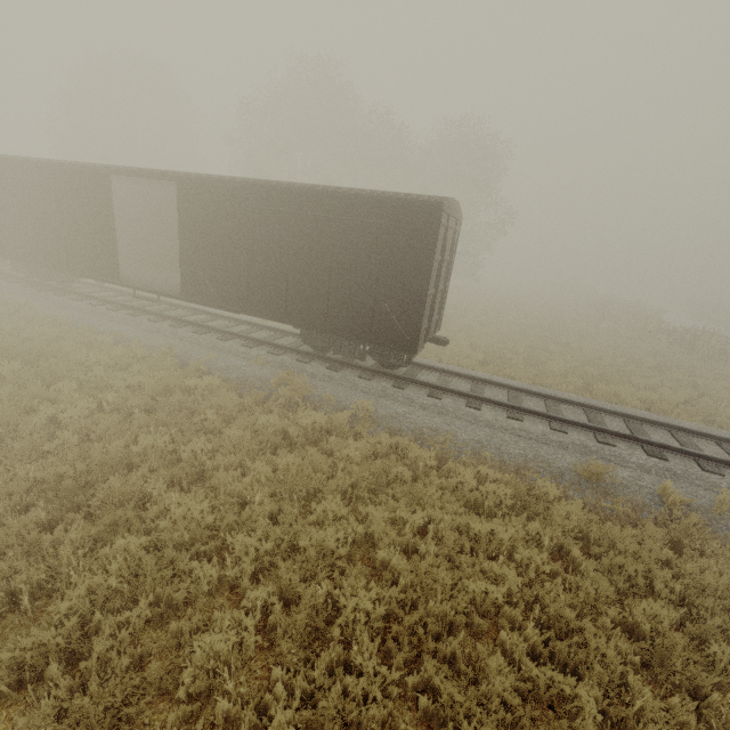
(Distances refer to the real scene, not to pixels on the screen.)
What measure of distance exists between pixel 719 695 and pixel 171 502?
7168 mm

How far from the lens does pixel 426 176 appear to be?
32.7 m

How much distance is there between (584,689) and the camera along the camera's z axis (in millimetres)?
3797

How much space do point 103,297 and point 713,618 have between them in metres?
19.7

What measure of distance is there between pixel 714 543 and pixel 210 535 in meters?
8.55

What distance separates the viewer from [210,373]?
1033 centimetres

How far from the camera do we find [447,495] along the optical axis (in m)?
6.64

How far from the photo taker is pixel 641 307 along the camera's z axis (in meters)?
34.2

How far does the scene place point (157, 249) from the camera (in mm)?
16031

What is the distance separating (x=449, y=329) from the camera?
19578 millimetres

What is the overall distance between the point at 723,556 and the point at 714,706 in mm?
3304

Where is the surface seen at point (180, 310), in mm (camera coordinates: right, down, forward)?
(-7562, -2224, 14984)

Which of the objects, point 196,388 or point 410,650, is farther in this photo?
point 196,388

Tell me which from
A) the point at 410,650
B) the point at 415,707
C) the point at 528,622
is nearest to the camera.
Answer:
the point at 415,707

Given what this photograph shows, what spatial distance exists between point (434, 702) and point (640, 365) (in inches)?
750

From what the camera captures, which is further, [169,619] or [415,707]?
[169,619]

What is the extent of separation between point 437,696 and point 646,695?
2.14m

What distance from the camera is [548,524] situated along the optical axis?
637 cm

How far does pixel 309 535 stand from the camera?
16.3 feet

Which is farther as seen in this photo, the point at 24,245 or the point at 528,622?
the point at 24,245

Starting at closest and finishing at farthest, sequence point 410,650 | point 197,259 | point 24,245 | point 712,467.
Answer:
point 410,650, point 712,467, point 197,259, point 24,245

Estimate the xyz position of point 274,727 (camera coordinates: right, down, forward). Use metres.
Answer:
(-0.80, 3.21, 3.24)
